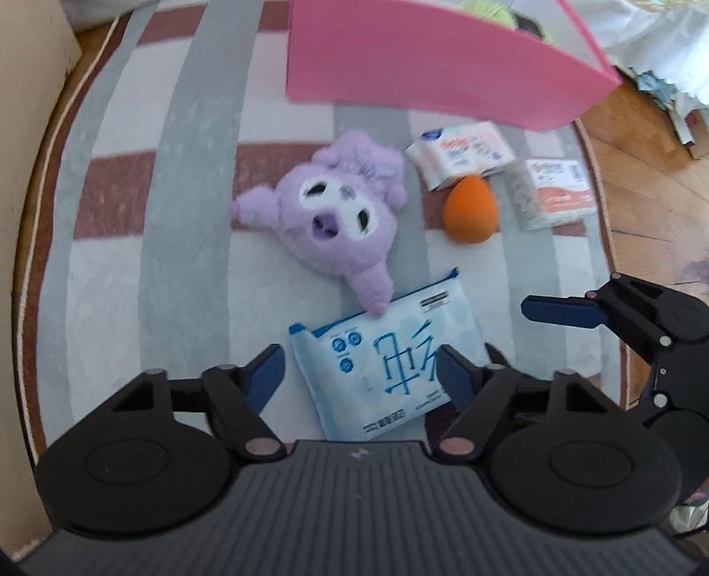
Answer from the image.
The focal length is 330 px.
> What distance is there between pixel 99,349 and pixel 624,281, in centimeters? Tell me briefly.
Close to 34.3 centimetres.
> What distance is there between pixel 379,204 and pixel 149,331, in centimeters? Tell me briefly.
Close to 16.6 centimetres.
> What distance is there between pixel 427,13 and pixel 391,188, in centimeters? Tell me briefly.
Close to 11.8 centimetres.
> What's the distance to pixel 391,188 from the camera position, in centimeters? Tell me briefly.
Estimated at 20.7 centimetres.
